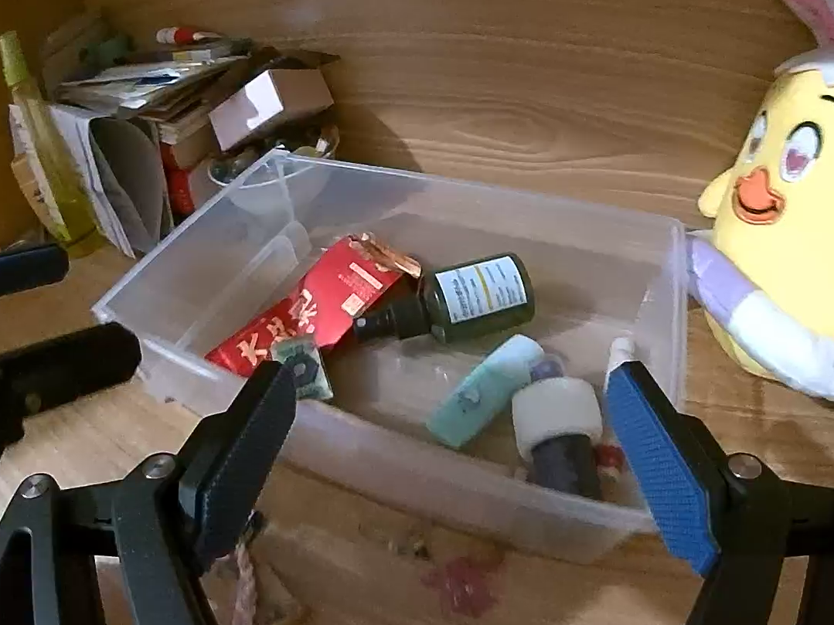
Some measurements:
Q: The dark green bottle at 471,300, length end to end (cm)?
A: My estimate is 9.6 centimetres.
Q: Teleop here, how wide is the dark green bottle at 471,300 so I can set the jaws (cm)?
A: Best guess: 3.7 centimetres.
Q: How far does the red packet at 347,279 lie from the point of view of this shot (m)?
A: Roughly 0.276 metres from the viewpoint.
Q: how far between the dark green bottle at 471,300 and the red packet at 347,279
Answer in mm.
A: Straight line: 79 millimetres.
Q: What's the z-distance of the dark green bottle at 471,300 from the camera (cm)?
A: Close to 24.2 centimetres.
